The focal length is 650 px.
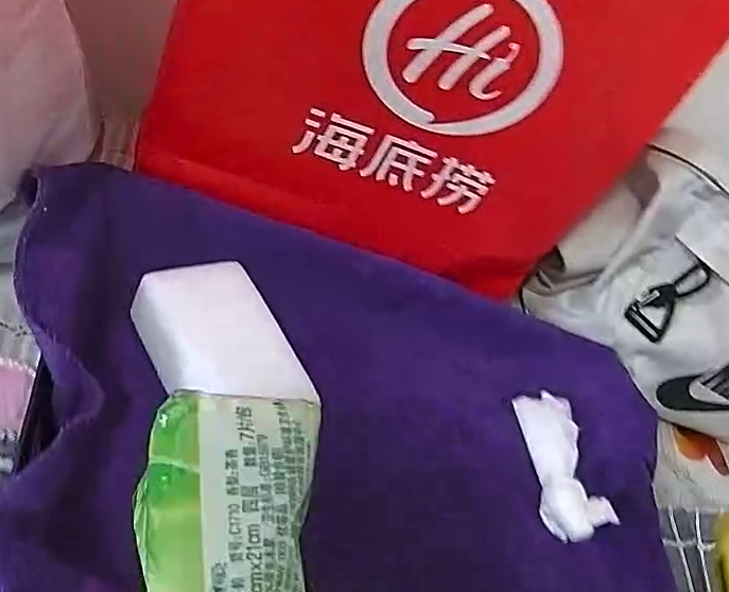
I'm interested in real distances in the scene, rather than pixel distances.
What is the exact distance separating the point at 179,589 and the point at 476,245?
0.295 m

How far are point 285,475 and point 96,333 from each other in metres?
0.186

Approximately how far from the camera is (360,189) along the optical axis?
1.035 feet

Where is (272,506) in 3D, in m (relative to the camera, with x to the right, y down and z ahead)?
(-0.012, 0.028, 0.084)

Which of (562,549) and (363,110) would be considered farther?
(562,549)

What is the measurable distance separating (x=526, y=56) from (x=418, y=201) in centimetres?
9.3

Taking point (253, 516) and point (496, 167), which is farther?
point (496, 167)

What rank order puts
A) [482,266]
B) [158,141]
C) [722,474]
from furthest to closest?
[722,474] → [482,266] → [158,141]

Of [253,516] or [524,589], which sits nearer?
[253,516]

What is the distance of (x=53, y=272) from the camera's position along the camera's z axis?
23.5cm

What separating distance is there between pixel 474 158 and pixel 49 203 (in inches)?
7.50

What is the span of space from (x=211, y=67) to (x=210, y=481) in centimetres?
22.1

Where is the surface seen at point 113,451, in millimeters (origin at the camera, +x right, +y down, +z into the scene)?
(-97, 59, 234)

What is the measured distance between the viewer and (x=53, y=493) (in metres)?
0.185

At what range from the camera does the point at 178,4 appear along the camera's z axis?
0.239 m

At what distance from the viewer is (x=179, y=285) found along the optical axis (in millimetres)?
268

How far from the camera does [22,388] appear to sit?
238 mm

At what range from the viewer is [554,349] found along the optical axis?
0.389 m

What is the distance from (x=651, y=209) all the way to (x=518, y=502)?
0.188 metres

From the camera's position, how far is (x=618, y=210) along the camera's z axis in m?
0.385

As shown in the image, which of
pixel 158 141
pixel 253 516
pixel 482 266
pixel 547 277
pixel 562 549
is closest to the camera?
pixel 253 516

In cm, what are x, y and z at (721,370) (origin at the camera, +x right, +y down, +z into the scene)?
(25.6, 3.8, 41.4)

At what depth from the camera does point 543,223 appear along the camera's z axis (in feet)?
1.123
